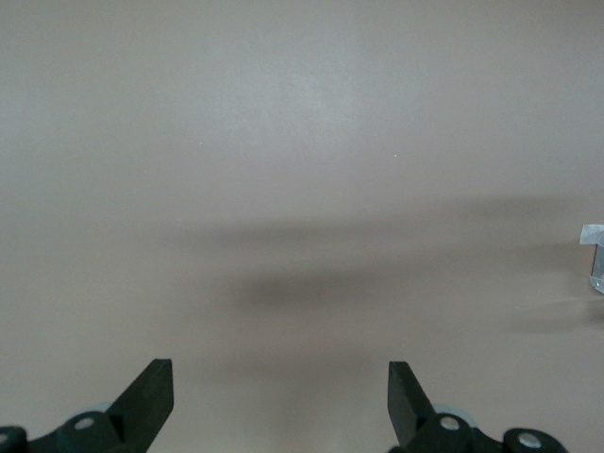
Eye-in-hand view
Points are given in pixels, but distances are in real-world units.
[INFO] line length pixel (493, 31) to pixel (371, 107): 7 inches
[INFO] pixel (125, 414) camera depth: 5 inches
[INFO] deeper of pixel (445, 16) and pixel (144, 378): pixel (445, 16)
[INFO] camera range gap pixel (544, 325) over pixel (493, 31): 4 inches
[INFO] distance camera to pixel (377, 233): 21 inches
